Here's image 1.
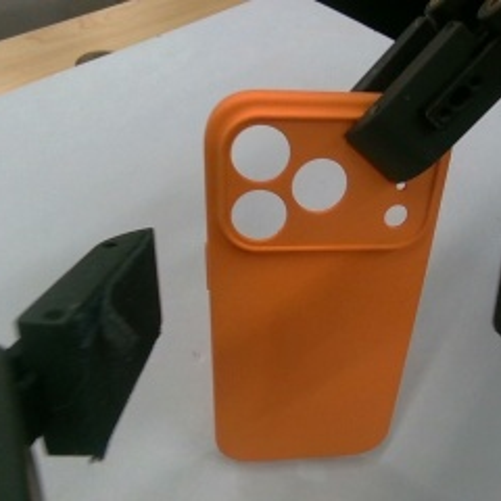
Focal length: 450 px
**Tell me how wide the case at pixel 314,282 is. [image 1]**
approximately 2.9 inches

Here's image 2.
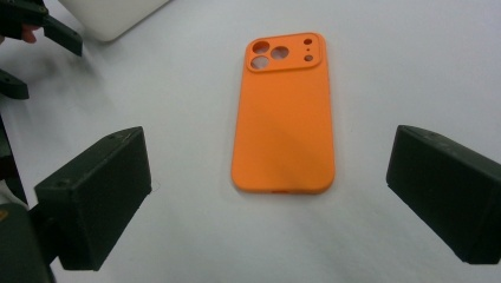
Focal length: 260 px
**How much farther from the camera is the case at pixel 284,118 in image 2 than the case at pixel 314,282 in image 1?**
2.1 inches

